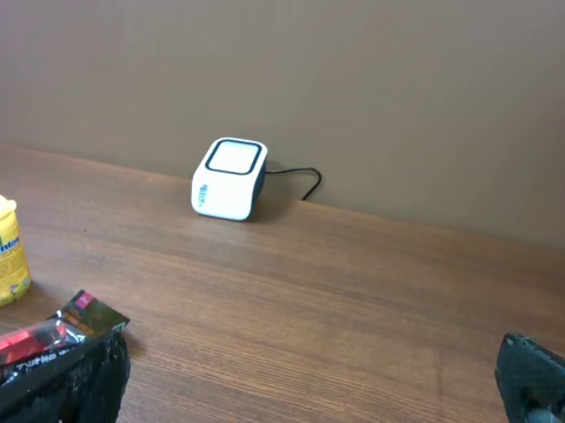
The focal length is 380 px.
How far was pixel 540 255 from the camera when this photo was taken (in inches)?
21.47

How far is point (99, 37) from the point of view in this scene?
0.648 m

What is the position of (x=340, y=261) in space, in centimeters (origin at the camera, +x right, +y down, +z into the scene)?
(7.6, 6.4, 48.7)

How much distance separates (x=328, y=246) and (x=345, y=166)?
0.543 ft

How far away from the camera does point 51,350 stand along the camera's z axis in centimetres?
29.7

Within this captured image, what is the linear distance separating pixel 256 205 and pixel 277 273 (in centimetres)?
18.9

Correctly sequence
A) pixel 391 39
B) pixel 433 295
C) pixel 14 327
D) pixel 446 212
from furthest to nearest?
pixel 446 212 > pixel 391 39 > pixel 433 295 > pixel 14 327

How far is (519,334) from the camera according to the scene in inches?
15.14

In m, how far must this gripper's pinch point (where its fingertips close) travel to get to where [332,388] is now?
0.245

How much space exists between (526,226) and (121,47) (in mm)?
720

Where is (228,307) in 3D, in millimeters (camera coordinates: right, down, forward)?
(-53, 97, 392)

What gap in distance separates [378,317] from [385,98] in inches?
13.13

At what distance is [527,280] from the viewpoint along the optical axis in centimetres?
48.1

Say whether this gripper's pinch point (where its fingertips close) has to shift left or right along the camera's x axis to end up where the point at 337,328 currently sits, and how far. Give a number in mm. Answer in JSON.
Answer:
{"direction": "right", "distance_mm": 47}

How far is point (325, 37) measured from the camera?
0.552m

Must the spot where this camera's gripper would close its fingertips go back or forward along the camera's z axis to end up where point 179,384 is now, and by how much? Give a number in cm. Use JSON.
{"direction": "forward", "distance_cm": 21.2}

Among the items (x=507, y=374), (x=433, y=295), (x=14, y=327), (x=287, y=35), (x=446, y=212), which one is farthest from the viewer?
(x=446, y=212)

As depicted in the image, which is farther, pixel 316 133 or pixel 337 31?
pixel 316 133

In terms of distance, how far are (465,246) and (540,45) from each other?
0.962 feet

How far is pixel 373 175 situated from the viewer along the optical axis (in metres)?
0.616

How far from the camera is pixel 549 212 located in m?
0.562

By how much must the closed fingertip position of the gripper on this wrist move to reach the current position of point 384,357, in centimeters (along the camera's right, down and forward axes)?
(8.6, 10.0, 24.9)

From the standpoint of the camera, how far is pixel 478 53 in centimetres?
50.5

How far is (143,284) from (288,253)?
6.95 inches

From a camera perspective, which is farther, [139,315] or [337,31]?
[337,31]

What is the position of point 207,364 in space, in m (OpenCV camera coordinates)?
(-0.062, 0.129, 0.325)

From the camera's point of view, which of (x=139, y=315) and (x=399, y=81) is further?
(x=399, y=81)
